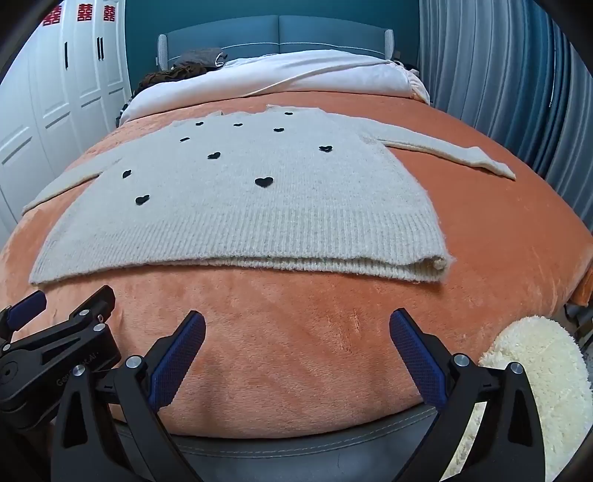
i need the depth for the spot at pixel 345,333 -> 14.0 cm
How far does the spot at pixel 129,163 sit from the spot at pixel 340,294? -> 44.3 cm
Would you say the spot at pixel 231,410 lies more than 6 cm from where the camera is? -> yes
Camera-to-spot at pixel 129,163 range? -> 33.4 cm
Kindly provide the distance between the spot at pixel 418,347 and the spot at pixel 363,422. -> 6.6 cm
Distance between the spot at pixel 345,333 and the spot at pixel 440,269 please -> 9.7 cm
